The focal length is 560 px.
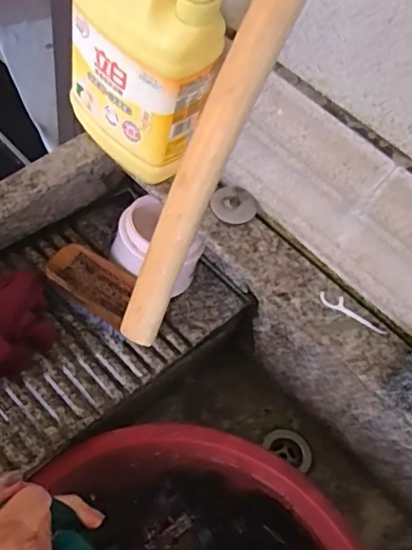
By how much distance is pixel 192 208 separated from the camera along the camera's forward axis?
0.320 meters

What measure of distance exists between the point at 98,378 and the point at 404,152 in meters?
0.339

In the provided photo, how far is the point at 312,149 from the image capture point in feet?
1.656

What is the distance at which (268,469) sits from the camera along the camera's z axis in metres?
0.558

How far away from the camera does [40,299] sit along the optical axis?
1.853ft

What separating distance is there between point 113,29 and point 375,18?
0.207 meters

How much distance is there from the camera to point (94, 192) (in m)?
0.679

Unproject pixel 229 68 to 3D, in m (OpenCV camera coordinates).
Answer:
(0.009, -0.099, 0.287)

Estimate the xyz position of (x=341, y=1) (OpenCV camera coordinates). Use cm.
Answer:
(9.0, -19.1, 43.5)

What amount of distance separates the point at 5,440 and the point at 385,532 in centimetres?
44.3

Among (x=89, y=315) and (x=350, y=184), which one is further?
(x=89, y=315)

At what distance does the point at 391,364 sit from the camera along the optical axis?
54.2 cm

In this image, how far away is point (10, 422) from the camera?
50.4 cm

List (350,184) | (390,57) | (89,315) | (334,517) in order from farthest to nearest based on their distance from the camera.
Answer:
1. (89,315)
2. (334,517)
3. (350,184)
4. (390,57)

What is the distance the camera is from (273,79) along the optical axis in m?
0.504

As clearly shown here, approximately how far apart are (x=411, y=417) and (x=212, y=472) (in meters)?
0.192

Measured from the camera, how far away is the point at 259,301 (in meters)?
0.672

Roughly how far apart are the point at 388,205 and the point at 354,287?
0.110 metres

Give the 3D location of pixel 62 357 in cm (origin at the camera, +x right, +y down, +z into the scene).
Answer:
(-15.0, 8.6, 56.1)

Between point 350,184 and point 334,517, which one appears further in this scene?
point 334,517

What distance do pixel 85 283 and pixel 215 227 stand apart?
0.149 m

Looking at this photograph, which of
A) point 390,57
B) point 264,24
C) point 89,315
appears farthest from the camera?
point 89,315

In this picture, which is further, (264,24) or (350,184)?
(350,184)
